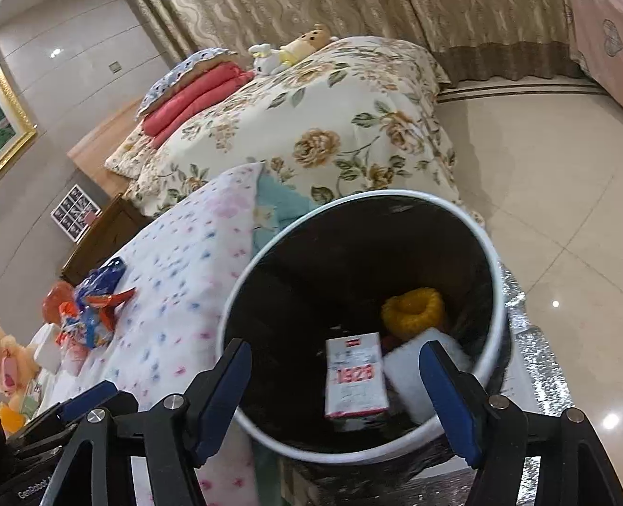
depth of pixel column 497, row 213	70.4 centimeters.
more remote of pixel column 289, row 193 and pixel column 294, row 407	Pixel column 289, row 193.
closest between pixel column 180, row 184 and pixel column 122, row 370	Pixel column 122, row 370.
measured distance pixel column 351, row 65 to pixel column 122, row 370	85.4 centimeters.
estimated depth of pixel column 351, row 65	70.1 centimeters.
